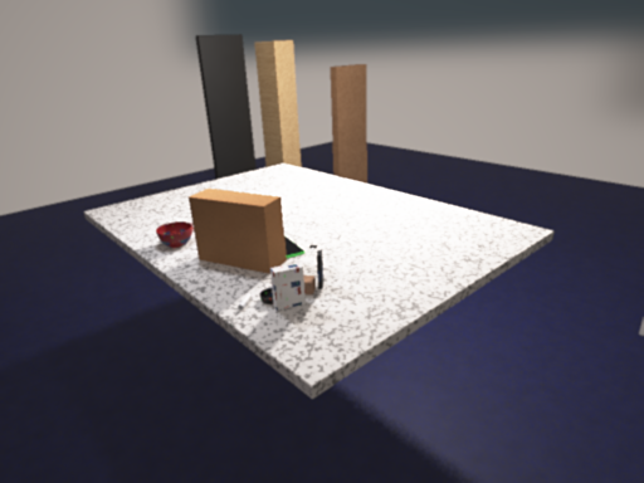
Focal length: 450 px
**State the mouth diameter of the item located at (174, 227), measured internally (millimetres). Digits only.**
105

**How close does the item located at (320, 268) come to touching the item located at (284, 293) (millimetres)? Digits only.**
57

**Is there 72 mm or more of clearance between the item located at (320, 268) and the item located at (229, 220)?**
yes

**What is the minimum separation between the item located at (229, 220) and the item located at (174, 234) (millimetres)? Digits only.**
85

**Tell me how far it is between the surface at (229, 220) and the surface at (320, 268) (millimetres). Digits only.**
285

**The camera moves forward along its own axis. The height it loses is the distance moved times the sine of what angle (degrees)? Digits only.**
24

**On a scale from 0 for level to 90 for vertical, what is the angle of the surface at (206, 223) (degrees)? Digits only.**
90

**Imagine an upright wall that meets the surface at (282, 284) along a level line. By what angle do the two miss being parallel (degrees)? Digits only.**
0

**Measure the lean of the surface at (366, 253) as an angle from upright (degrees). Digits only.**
90

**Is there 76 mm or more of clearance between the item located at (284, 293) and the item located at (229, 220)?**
yes

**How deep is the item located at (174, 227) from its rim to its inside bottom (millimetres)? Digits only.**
53

